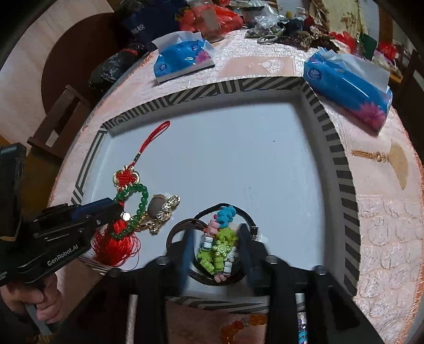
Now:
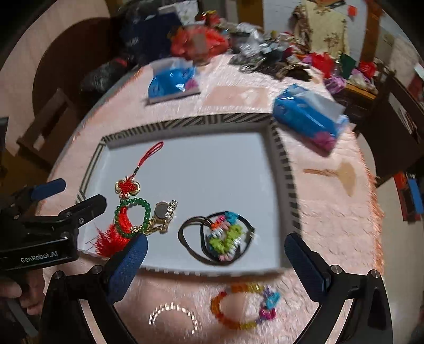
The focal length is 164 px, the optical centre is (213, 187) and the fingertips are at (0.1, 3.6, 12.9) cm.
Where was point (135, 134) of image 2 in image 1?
[137, 115]
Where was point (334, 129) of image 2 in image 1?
[382, 101]
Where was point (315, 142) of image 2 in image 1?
[359, 116]
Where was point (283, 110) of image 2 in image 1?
[316, 75]
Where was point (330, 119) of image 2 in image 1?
[376, 87]
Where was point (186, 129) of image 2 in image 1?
[196, 102]
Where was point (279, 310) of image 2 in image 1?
out of view
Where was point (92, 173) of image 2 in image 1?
[91, 164]
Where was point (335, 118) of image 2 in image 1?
[381, 87]
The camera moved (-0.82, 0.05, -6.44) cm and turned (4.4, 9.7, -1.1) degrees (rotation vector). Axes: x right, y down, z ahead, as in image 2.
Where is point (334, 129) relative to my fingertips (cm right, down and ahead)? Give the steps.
In image 1: (382, 101)
Lens distortion: too large to triangulate
Depth ≈ 19.1 cm
Right of the camera ≈ 18.9 cm
Down from the camera ≈ -9.0 cm
From the fingertips = (right, down, depth) - fingertips = (18.9, -9.0, 19.1) - (0.1, 3.6, 12.9) = (18.8, -12.6, 6.2) cm
Would closing now pinch that exact spot? no
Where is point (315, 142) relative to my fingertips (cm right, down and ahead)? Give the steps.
In image 1: (359, 116)
Lens distortion: too large to triangulate
Depth ≈ 22.9 cm
Right of the camera ≈ 17.1 cm
Down from the camera ≈ -7.6 cm
From the fingertips = (right, down, depth) - fingertips = (17.1, -7.6, 22.9) - (0.1, 3.6, 12.9) = (17.0, -11.2, 10.0) cm
Would closing now pinch that exact spot? no
